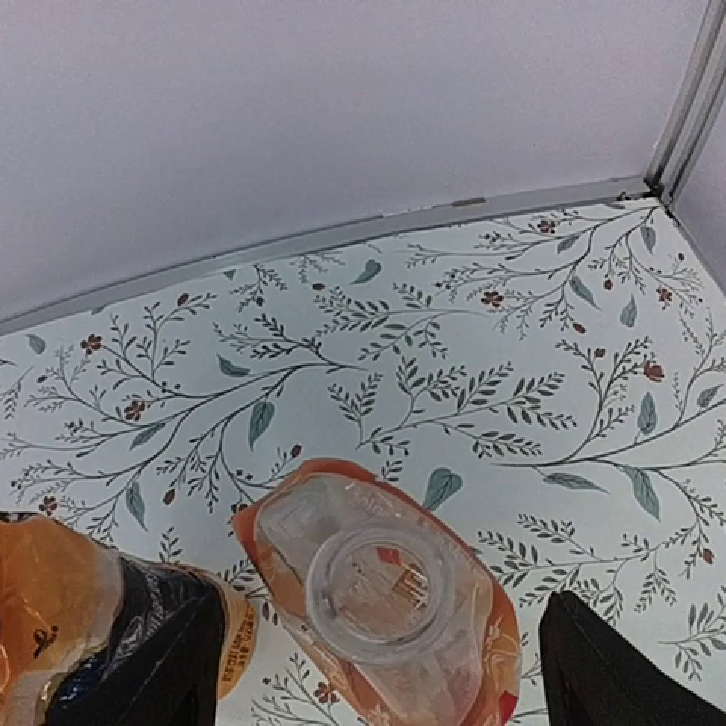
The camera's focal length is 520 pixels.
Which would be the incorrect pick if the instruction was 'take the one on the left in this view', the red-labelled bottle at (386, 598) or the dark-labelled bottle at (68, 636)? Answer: the red-labelled bottle
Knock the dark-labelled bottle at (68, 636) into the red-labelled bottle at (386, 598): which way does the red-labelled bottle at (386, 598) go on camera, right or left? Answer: right
